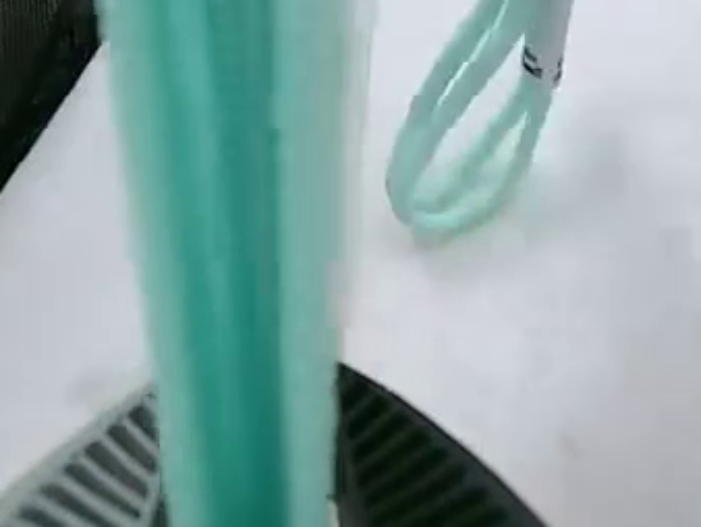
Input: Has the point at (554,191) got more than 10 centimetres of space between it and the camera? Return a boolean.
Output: true
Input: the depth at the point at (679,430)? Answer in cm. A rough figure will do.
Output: About 21 centimetres from the camera.
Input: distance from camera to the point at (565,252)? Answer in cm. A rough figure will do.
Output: Somewhere near 23 centimetres.
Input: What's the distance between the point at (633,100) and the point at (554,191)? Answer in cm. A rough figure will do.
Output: It's about 3 centimetres.
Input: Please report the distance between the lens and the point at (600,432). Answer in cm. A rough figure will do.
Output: Depth: 22 centimetres.
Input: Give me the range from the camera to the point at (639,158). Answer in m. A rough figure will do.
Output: 0.23 metres, roughly.
